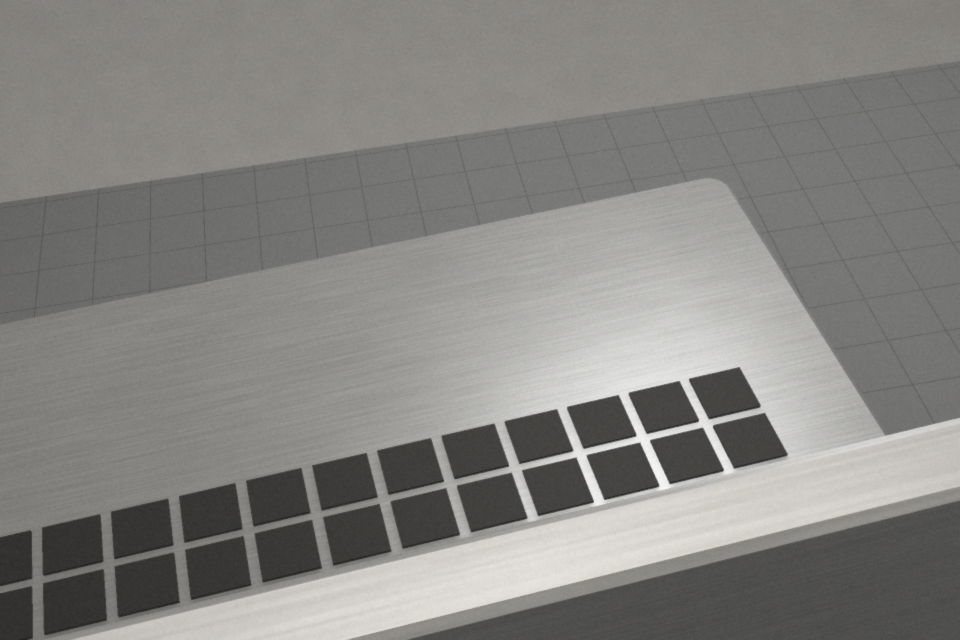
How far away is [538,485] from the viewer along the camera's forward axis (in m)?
0.364

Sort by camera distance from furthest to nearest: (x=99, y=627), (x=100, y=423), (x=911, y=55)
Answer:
(x=911, y=55) → (x=100, y=423) → (x=99, y=627)

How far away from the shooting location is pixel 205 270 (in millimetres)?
455

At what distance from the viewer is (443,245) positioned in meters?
0.440

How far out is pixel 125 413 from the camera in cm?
39.3

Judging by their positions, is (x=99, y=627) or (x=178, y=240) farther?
(x=178, y=240)

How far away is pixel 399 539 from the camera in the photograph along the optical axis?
13.97 inches

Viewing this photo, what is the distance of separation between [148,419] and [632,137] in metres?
0.213

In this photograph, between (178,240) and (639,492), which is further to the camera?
(178,240)

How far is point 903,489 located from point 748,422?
257mm

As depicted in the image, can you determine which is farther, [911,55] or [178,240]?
[911,55]

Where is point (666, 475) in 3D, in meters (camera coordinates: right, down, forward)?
(0.052, 0.043, 0.365)

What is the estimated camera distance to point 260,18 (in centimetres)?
190.1

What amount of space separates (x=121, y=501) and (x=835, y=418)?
20.5 centimetres

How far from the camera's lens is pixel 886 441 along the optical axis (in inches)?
4.93

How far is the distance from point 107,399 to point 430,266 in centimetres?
11.1

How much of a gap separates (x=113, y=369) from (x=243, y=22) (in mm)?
1571

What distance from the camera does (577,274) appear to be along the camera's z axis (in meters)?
0.426

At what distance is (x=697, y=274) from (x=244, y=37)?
5.082 ft

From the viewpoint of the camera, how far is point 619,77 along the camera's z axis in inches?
68.83

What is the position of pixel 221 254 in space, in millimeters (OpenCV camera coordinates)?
(-91, -23, 460)

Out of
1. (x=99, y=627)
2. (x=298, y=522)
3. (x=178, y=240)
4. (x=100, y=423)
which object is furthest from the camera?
(x=178, y=240)

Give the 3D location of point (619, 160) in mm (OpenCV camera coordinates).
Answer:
(52, -59, 486)
